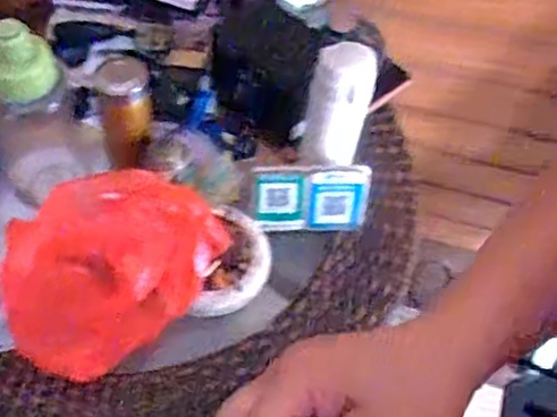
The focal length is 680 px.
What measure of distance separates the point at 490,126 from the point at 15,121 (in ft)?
3.100

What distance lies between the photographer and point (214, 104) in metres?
0.978

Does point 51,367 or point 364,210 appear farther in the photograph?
point 364,210

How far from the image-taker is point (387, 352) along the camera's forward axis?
1.120 ft

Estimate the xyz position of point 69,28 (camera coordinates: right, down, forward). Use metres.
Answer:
(-0.313, -0.270, 0.994)

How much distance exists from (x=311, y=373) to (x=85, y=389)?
0.500 metres

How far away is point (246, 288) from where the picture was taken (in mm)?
845

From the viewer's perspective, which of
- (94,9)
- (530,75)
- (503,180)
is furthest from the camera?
(503,180)

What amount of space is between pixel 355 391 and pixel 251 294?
0.528m

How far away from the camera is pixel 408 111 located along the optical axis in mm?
1385

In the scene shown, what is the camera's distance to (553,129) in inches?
56.64

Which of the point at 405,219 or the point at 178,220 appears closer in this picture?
the point at 178,220

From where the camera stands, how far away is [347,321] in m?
0.871

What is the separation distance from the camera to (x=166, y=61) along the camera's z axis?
1.010m

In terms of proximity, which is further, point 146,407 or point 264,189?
point 264,189

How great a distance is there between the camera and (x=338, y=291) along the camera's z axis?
0.878 metres

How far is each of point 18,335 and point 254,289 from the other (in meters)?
0.292

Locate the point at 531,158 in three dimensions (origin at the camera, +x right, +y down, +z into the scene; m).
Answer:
(0.496, -0.099, 1.472)

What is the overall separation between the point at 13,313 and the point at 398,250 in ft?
1.602

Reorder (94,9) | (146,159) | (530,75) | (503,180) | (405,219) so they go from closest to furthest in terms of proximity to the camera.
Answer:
(146,159) < (405,219) < (94,9) < (530,75) < (503,180)

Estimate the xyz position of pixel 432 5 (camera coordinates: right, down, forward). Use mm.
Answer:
(242, -329, 1171)

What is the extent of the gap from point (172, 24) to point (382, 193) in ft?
1.279

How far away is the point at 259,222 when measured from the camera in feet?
2.925
